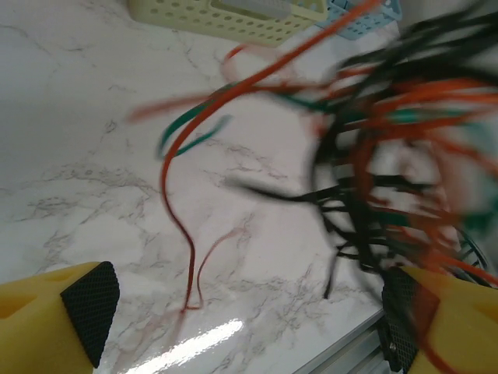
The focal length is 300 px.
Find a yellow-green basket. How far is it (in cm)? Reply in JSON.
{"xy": [210, 17], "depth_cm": 30.4}
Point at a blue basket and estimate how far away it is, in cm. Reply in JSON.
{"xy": [390, 12], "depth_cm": 45.1}
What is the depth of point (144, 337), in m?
0.242
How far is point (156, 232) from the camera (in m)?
0.265
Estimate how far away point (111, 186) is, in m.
0.250
